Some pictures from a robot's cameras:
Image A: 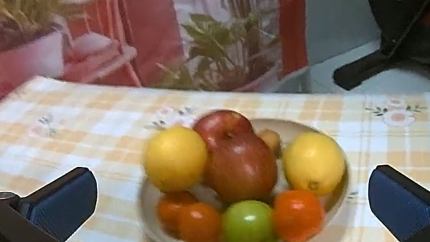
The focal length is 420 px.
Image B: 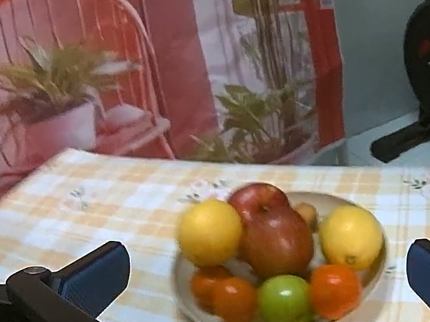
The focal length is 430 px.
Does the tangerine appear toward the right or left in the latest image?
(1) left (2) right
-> (2)
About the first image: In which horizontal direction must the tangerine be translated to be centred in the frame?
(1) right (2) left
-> (2)
